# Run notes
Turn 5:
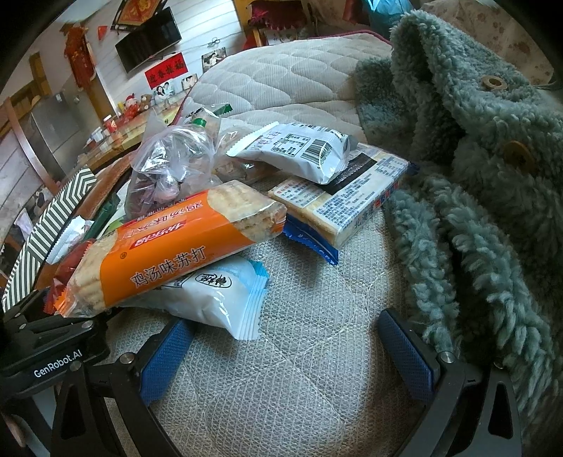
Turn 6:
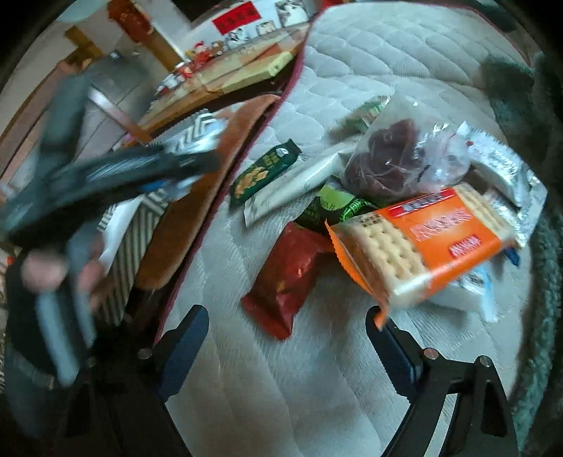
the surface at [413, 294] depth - 85mm
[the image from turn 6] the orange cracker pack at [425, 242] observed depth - 95mm
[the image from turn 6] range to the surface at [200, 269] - 225mm
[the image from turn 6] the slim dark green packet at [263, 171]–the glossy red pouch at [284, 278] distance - 129mm
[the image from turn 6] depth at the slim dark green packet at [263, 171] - 217mm
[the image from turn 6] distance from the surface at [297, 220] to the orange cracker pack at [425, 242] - 96mm
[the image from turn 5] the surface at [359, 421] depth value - 72mm
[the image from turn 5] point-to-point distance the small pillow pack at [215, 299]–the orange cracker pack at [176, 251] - 25mm
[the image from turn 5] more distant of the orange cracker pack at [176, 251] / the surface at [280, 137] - the surface at [280, 137]
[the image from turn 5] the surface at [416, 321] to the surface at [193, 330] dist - 113mm
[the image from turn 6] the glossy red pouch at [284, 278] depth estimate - 138mm
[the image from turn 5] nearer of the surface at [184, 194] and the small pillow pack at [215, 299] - the small pillow pack at [215, 299]
